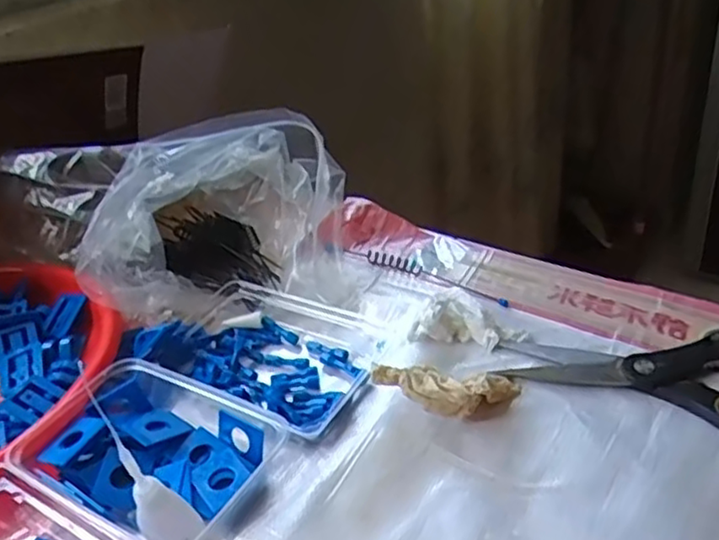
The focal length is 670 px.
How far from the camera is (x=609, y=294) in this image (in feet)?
1.868

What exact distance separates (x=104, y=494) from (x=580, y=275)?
422 mm

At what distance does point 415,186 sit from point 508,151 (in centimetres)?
23.1

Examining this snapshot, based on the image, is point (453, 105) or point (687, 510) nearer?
point (687, 510)

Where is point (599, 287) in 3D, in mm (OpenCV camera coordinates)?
(209, 15, 583)

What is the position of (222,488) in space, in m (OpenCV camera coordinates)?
(-0.087, 0.139, 0.427)

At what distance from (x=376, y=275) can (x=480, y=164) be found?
3.184 feet

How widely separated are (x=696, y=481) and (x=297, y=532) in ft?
0.797

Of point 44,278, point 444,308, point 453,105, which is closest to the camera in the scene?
point 444,308

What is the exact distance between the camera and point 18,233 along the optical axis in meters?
0.680

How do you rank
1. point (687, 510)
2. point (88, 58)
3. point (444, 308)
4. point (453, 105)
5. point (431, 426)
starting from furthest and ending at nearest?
1. point (453, 105)
2. point (88, 58)
3. point (444, 308)
4. point (431, 426)
5. point (687, 510)

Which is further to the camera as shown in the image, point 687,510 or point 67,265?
point 67,265

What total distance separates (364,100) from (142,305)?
3.115 feet

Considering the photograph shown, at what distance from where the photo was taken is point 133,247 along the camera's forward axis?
58.8 centimetres

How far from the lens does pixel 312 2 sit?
4.290 ft

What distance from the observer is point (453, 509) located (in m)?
0.409

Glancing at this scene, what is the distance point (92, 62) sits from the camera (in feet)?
2.357

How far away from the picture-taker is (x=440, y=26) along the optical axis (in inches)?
53.28

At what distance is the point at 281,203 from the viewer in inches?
25.07

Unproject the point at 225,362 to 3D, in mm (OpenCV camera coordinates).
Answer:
(-106, 73, 532)

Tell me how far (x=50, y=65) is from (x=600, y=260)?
1.635 meters

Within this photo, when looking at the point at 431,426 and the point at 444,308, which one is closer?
the point at 431,426

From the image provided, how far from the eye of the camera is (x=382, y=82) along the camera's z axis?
1.412 metres
